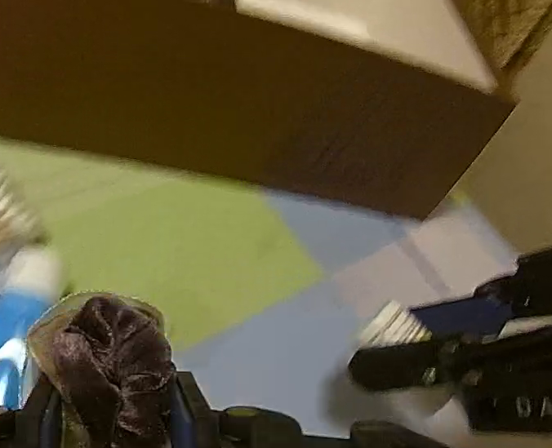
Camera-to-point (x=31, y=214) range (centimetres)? 28 cm
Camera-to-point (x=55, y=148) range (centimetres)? 34 cm
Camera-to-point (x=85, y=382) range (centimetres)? 13 cm
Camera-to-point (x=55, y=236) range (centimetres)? 30 cm
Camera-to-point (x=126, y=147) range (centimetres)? 34 cm
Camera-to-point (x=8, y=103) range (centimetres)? 31 cm
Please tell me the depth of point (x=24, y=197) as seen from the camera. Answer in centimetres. 31 cm
